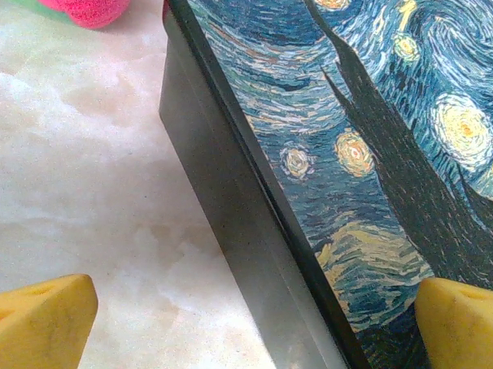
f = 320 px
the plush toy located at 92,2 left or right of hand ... Left.
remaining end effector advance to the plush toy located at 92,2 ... 7.5 cm.
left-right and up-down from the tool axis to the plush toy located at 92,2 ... Left: 6.6 cm; up: 7.9 cm.
